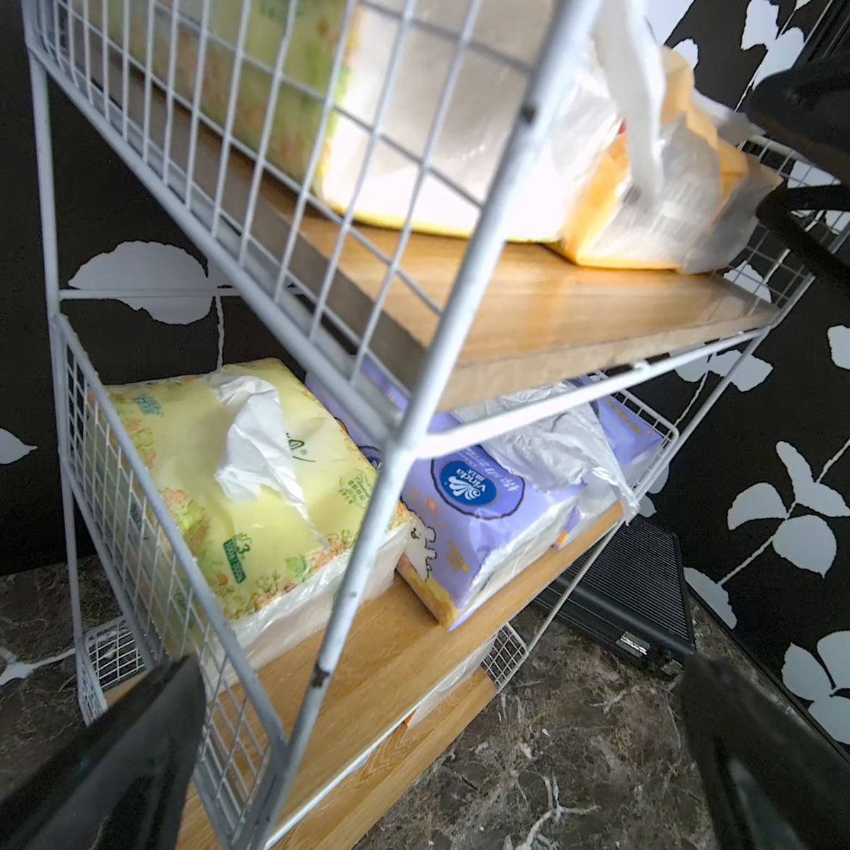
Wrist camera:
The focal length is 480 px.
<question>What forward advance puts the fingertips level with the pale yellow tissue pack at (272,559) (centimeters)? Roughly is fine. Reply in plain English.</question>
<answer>That'd be 7 cm.</answer>
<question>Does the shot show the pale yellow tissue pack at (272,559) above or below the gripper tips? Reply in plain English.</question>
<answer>In the shot, the pale yellow tissue pack at (272,559) is above the gripper tips.</answer>
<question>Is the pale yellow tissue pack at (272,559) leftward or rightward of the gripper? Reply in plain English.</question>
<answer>From what I can see, left.</answer>
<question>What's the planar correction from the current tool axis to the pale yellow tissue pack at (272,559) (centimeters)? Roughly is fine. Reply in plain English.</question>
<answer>You'd move 6 cm left and 3 cm down.</answer>
